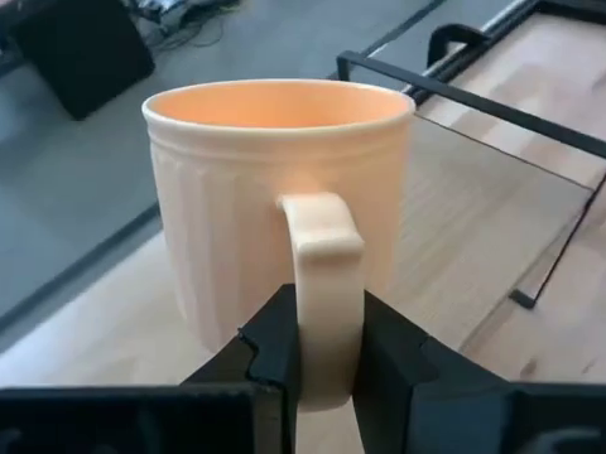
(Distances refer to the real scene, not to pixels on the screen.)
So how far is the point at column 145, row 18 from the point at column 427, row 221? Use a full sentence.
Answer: Between the point at column 145, row 18 and the point at column 427, row 221, the distance is 352.8 cm.
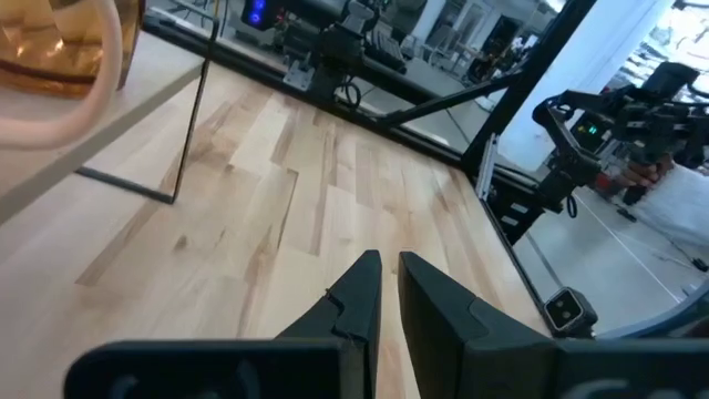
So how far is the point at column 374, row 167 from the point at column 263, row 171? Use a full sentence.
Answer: Between the point at column 374, row 167 and the point at column 263, row 171, the distance is 22.8 cm.
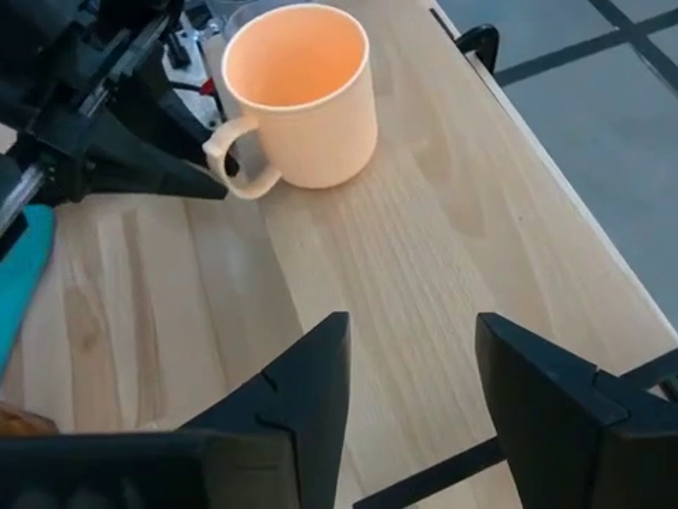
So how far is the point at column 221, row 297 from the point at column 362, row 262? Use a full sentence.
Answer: Between the point at column 221, row 297 and the point at column 362, row 262, the distance is 22.0 cm.
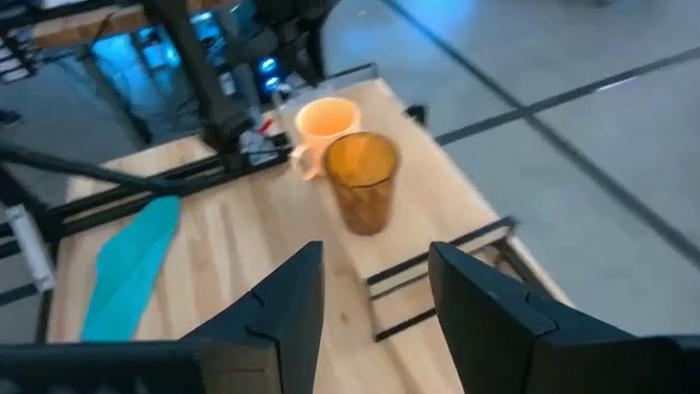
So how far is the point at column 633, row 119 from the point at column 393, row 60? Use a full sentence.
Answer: Between the point at column 633, row 119 and the point at column 393, row 60, the distance is 147.8 cm.
